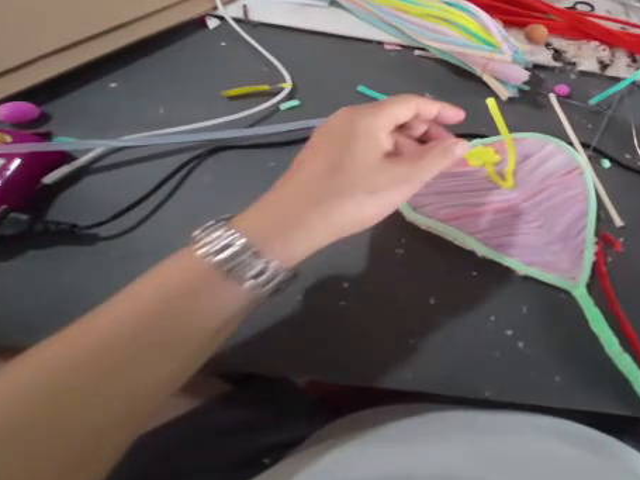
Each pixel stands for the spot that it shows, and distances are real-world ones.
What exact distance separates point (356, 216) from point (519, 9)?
0.349 m

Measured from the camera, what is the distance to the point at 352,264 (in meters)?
0.347

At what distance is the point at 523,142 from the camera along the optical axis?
0.340 m

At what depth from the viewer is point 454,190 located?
0.340 m

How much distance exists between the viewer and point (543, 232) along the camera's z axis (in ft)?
1.041

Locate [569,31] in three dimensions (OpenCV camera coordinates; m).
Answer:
(0.234, -0.261, 0.359)

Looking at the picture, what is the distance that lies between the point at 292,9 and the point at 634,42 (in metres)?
0.348

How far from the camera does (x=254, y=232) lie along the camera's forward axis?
24.3 cm

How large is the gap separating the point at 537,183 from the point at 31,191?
0.356 m

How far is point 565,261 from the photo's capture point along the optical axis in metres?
0.307

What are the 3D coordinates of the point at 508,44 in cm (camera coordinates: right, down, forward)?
(14.9, -21.0, 32.6)

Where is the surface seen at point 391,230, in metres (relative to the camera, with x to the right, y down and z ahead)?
(0.051, -0.007, 0.351)

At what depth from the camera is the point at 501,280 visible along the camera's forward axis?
0.326 m

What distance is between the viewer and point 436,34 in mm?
352

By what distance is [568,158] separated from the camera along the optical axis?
1.080 feet
